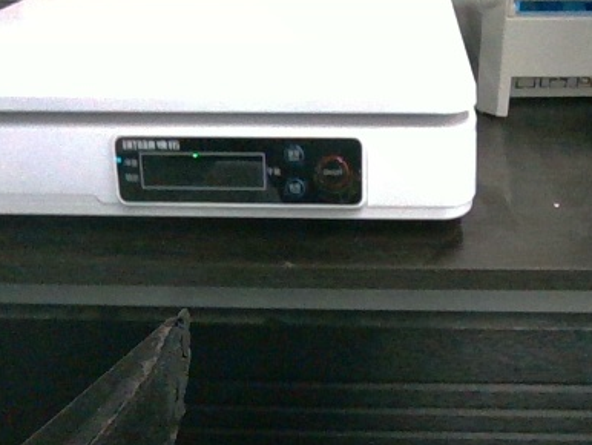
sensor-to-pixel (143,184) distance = 347 millimeters
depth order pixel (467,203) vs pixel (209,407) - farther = pixel (209,407)
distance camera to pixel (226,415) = 406 millimeters
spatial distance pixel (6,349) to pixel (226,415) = 135 millimeters
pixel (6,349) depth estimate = 399 millimeters
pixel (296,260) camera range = 347 millimeters
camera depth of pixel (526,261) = 329 millimeters
